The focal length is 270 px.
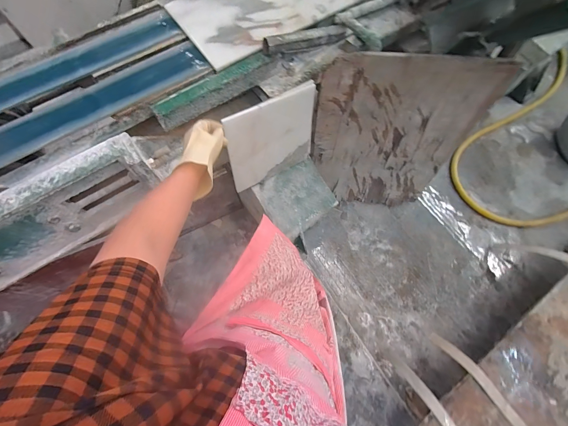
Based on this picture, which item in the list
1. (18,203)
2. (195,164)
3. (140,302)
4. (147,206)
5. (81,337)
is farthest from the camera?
(18,203)

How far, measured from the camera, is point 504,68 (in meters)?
0.725

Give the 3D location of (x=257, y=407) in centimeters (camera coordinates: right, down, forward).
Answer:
(-2.0, 15.1, 21.3)

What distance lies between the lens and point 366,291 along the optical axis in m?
1.257

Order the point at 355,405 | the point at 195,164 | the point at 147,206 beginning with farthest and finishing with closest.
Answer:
the point at 355,405, the point at 195,164, the point at 147,206

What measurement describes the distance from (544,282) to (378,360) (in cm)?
79.8

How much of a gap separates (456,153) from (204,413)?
1.648 m

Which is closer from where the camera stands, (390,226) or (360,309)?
(360,309)

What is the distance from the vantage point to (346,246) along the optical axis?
1.321 meters

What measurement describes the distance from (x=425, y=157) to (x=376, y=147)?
209mm

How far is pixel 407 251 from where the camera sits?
1301 millimetres

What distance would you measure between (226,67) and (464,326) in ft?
4.501

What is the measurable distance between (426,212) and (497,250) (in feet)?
1.174

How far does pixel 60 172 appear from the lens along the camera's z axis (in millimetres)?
647

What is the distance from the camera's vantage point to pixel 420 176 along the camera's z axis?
3.866ft

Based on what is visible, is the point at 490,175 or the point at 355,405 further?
the point at 490,175

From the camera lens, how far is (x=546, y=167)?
56.85 inches

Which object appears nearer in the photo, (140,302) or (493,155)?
(140,302)

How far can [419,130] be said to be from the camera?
3.132ft

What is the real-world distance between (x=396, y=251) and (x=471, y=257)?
1.122ft

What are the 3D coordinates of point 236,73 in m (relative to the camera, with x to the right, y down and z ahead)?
(-0.122, -0.364, 0.714)

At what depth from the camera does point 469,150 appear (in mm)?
1452

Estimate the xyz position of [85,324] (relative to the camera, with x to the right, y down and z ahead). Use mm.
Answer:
(-134, 75, 188)
